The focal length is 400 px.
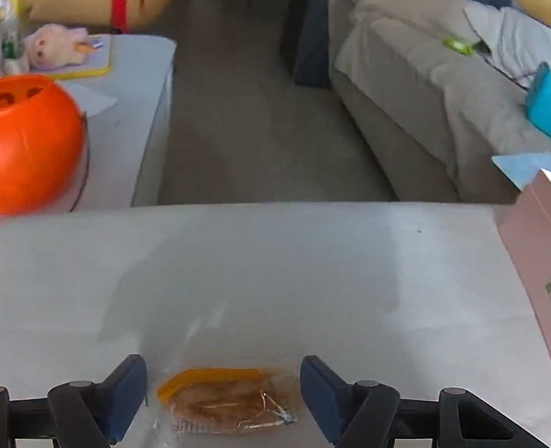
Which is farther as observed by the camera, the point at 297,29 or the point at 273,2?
the point at 273,2

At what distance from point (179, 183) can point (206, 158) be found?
0.490 ft

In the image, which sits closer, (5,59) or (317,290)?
(317,290)

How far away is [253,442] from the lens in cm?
14.0

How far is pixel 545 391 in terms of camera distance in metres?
0.18

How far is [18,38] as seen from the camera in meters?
0.41

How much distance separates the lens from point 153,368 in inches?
6.08

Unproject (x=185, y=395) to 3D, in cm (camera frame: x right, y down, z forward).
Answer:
(-3.5, 6.9, 14.8)

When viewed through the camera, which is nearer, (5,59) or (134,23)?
(5,59)

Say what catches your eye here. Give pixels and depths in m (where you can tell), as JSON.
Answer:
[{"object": "small clear-wrapped brown pastry", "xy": [228, 406]}, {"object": "white table", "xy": [273, 280], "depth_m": 0.204}]

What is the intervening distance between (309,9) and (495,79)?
0.84m

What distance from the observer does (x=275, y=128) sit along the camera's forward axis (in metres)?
1.42

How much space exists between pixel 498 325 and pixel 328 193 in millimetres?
987

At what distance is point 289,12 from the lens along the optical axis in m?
1.78

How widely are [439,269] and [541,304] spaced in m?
0.08

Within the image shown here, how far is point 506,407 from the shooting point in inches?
6.83

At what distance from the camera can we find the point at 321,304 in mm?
200

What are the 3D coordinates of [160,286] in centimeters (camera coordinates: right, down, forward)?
(-5.6, 3.0, 18.6)
